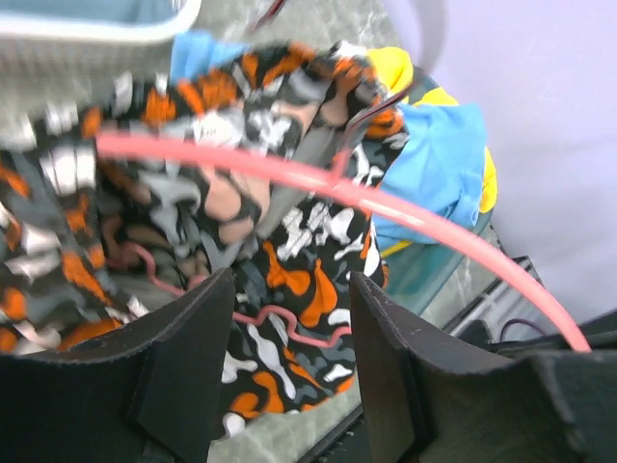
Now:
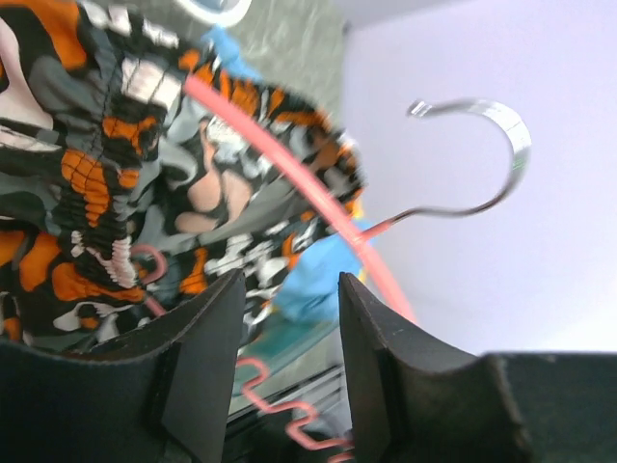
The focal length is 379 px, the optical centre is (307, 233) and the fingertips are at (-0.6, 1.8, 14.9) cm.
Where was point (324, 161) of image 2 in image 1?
[347, 85]
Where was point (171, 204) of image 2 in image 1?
[209, 226]
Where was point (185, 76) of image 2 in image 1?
[94, 141]
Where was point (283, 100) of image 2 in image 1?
[258, 61]
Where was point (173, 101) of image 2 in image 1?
[93, 172]
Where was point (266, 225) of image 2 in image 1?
[306, 191]
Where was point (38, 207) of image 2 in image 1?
[71, 310]
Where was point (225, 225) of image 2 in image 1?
[263, 215]
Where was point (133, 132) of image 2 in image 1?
[81, 219]
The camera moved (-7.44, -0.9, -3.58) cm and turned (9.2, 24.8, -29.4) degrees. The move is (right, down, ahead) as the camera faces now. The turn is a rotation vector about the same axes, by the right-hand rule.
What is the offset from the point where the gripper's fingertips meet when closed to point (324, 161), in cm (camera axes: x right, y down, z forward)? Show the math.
Match in image 1: (347, 85)
Lens distortion: small
With the camera's turn undone = (347, 85) rotated by (-9.2, -24.8, 29.4) degrees = (239, 145)
Shift in x = 239 - 324 = -85 px
Pixels from centre = 239 - 307 = -68 px
Depth = (focal length * move right - pixels from centre * move ahead) / shift = (379 * (-7.44) - (-68) * (-3.58)) / (-85) = (-2819.76 - 243.44) / (-85) = -3063.2 / (-85) = 36.0 cm
Right of the camera = (x - centre x) * depth / focal length = (324 - 307) * 36.0 / 379 = 1.6 cm
Down from the camera = (y - centre y) * depth / focal length = (161 - 233) * 36.0 / 379 = -6.8 cm
From the fingertips = (right, down, depth) - fingertips = (1.6, -6.8, 36.0) - (-0.6, 1.8, 14.9) = (2.2, -8.6, 21.1) cm
Would closing now pinch that exact spot? no
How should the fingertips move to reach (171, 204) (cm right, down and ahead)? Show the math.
Match in image 1: (209, 226)
Lens distortion: small
With the camera's turn undone = (209, 226) rotated by (-9.2, -24.8, 29.4) degrees = (10, 184)
Shift in x = 10 - 171 = -161 px
Pixels from centre = 10 - 307 = -297 px
Depth = (focal length * move right - pixels from centre * move ahead) / shift = (379 * (-7.44) - (-297) * (-3.58)) / (-161) = (-2819.76 - 1063.26) / (-161) = -3883.02 / (-161) = 24.1 cm
Right of the camera = (x - centre x) * depth / focal length = (171 - 307) * 24.1 / 379 = -8.6 cm
Down from the camera = (y - centre y) * depth / focal length = (204 - 233) * 24.1 / 379 = -1.8 cm
From the fingertips = (right, down, depth) - fingertips = (-8.6, -1.8, 24.1) - (-0.6, 1.8, 14.9) = (-8.0, -3.6, 9.2) cm
Would closing now pinch that exact spot? no
